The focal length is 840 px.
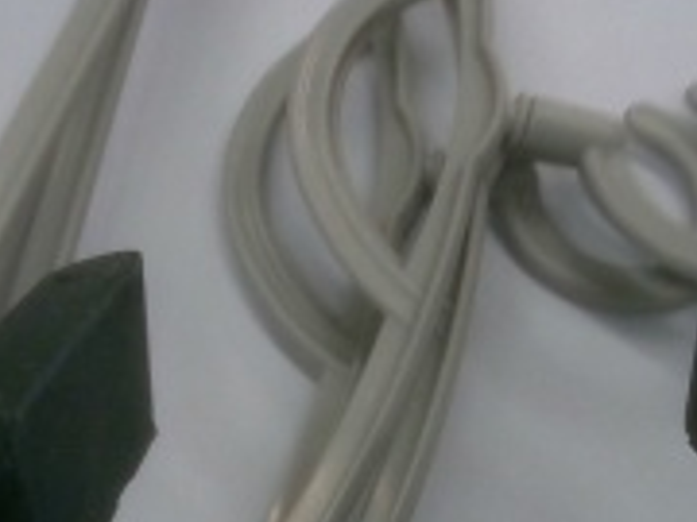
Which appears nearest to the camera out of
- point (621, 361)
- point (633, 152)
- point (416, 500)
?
point (416, 500)

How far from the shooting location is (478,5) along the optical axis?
0.773ft

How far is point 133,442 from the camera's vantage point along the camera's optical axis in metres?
0.094

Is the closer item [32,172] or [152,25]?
[32,172]

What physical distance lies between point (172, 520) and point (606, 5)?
7.95 inches

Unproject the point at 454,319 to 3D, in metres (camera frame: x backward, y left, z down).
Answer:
(-0.197, -0.025, 0.013)

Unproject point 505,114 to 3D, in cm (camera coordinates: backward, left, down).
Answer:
(-21.5, -4.0, -3.8)

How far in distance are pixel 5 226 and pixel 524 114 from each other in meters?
0.133

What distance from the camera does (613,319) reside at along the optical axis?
0.689 feet

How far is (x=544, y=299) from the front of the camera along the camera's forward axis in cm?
21.2

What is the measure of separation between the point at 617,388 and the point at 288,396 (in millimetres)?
78

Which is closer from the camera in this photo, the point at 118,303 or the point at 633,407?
the point at 118,303

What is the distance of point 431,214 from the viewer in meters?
0.198

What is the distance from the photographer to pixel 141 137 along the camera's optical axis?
0.231 meters

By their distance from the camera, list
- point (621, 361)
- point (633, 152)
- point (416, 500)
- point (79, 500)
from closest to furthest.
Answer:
point (79, 500) < point (416, 500) < point (621, 361) < point (633, 152)

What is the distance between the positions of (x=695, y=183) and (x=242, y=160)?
0.122 m

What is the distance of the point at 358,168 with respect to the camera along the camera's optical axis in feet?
0.752

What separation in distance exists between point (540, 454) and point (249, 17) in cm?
15.4

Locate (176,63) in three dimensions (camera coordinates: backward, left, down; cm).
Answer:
(-24.5, 5.0, -5.8)

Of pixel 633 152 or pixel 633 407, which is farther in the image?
pixel 633 152

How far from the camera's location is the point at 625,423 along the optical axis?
0.196 metres

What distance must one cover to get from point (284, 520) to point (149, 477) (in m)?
0.032

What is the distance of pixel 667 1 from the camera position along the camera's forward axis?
0.270m
